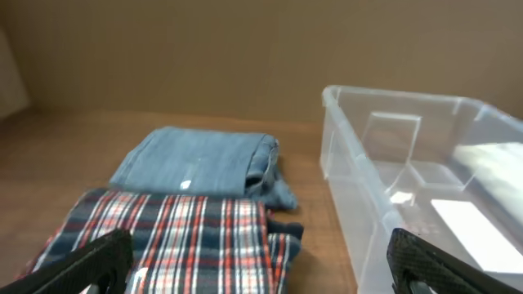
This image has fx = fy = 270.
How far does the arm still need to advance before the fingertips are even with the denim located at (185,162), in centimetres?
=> ~26.6 centimetres
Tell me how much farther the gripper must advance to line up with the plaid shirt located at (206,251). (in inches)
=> ~4.5 inches
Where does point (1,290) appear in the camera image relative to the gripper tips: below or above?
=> below
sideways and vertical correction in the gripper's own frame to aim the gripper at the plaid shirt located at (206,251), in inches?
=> left by 2.1 inches; down by 5.1 inches
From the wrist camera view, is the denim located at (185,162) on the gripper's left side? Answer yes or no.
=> yes
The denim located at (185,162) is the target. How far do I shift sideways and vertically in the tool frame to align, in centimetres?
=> left by 11.1 centimetres; down by 11.6 centimetres
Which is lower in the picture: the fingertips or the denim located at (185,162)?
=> the fingertips
